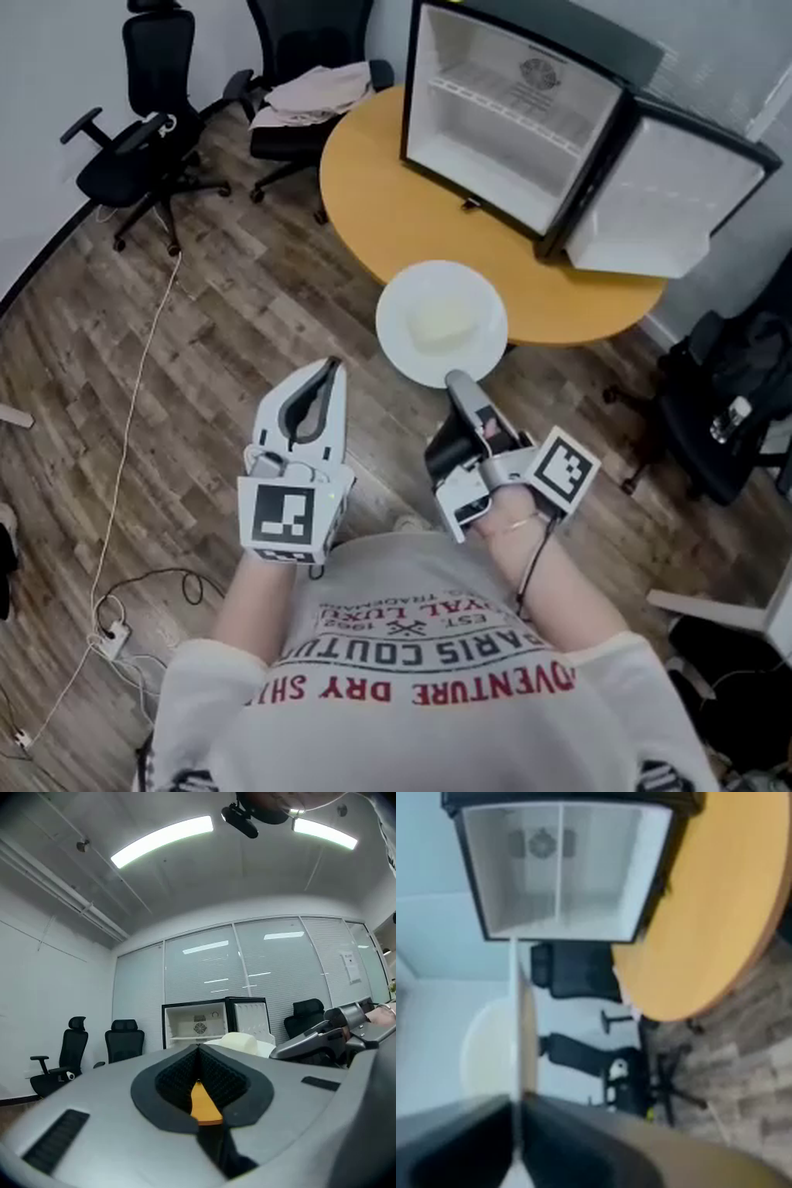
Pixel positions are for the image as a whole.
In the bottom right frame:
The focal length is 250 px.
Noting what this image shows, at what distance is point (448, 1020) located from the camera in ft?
6.691

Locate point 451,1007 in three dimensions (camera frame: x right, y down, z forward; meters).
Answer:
(-1.348, 0.183, 2.103)

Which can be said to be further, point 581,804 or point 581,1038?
point 581,1038

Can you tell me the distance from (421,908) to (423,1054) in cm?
136.7

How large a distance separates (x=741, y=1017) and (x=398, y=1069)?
103.07 inches

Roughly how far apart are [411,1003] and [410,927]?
40.35 inches

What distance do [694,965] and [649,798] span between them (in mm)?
312

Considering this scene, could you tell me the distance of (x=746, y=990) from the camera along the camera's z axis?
1.239m

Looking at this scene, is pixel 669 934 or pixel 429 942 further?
pixel 429 942

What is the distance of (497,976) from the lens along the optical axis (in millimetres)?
2118

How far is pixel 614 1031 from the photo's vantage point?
2253 millimetres

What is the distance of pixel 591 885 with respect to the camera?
30.14 inches

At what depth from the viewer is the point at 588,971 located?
5.683ft

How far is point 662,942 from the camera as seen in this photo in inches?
24.39

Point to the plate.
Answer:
[520,1023]

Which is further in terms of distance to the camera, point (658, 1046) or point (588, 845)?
point (658, 1046)

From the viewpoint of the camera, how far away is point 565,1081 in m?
1.991

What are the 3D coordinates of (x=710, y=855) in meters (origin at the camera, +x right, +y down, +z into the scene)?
(0.216, -0.228, 0.411)
